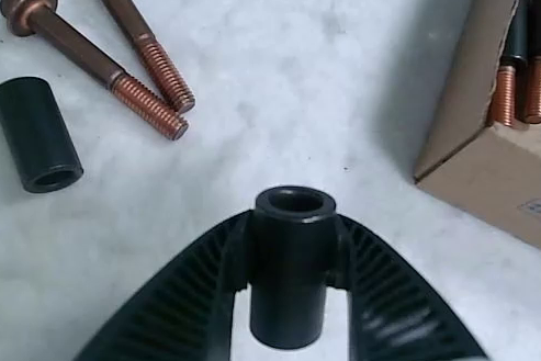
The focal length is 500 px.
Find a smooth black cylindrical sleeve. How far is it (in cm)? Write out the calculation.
Location: (43, 151)
Endpoints: (15, 78), (57, 189)
Apparent span = √((57 - 15)² + (189 - 78)²) = 119 px
Real span ≈ 3.6 cm
Depth = focal length × real span / apparent span = 500 × 3.6 / 119 = 15.1 cm
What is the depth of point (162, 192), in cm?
16.4
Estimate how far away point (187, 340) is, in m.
0.089
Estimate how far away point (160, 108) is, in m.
0.163
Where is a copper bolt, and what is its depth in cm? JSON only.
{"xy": [29, 6], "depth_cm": 16.5}
